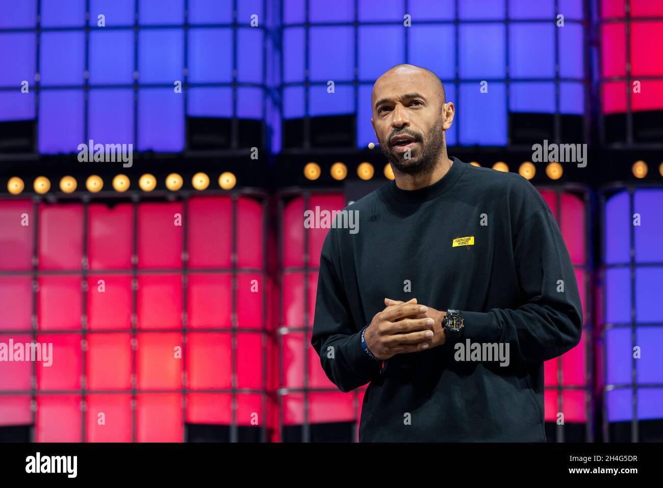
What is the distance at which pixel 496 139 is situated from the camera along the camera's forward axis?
6156 millimetres

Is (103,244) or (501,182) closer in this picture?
(501,182)

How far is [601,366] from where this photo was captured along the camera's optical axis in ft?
19.7

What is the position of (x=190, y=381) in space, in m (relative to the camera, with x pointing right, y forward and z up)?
(-1.03, 6.17, -1.01)

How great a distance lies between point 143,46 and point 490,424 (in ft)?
16.8

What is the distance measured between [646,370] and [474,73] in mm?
2429

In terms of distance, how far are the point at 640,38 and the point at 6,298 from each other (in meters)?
5.08

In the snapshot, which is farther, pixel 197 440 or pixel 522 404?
pixel 197 440

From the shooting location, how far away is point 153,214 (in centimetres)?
631

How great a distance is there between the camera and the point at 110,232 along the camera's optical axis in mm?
6316

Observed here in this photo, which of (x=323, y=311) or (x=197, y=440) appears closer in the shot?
(x=323, y=311)

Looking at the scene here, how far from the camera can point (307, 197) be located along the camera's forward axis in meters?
6.25

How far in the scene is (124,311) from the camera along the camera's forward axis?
6.28 m

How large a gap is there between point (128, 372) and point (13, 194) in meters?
1.59

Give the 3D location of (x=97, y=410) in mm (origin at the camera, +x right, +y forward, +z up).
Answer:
(-1720, 6172, -1221)

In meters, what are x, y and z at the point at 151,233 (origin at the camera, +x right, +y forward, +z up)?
(-1.35, 6.30, 0.08)

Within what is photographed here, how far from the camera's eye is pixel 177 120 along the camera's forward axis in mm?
6281

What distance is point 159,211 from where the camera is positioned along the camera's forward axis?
6309 mm

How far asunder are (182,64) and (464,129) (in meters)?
2.17

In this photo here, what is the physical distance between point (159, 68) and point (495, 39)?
2.52 metres

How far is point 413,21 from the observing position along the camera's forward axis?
6250 mm
